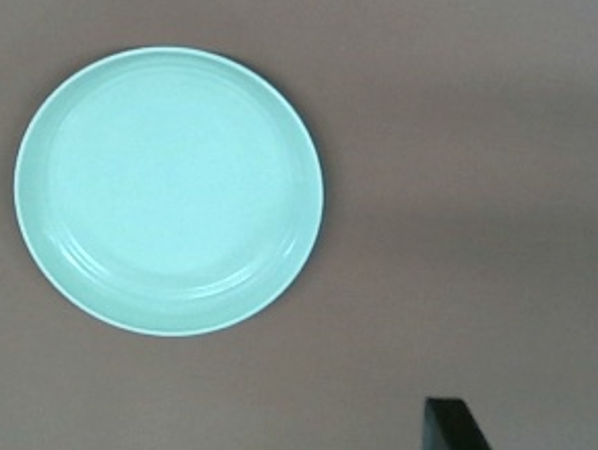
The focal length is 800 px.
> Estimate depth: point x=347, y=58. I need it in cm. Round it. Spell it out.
fifty centimetres
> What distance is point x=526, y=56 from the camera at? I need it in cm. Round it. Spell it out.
fifty-one centimetres
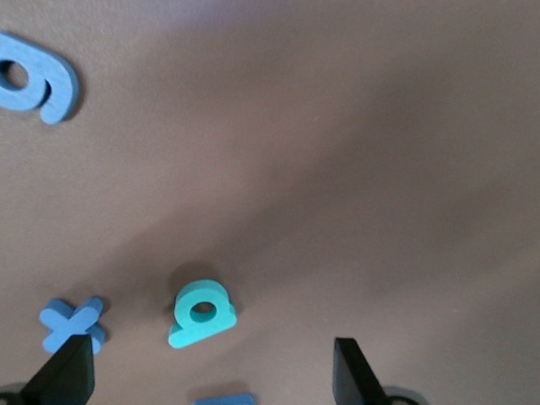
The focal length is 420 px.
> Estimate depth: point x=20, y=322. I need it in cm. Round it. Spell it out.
eighteen centimetres
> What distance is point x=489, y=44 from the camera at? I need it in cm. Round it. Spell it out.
seventeen centimetres
